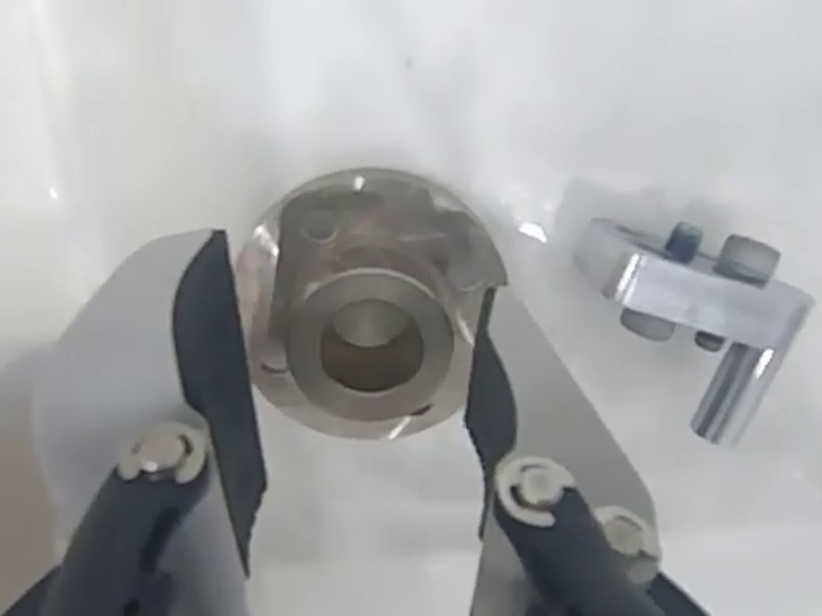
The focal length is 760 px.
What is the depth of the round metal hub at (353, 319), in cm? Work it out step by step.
True span ≈ 4.9 cm
Edges: (315, 428), (406, 172)
Span in pixels = sqrt((406 - 315)^2 + (428 - 172)^2) = 272 px
Depth = focal length * true span / span in pixels = 760 * 4.9 / 272 = 13.7 cm
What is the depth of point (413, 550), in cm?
17.0
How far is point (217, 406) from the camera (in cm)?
10.4
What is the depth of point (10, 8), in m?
0.133
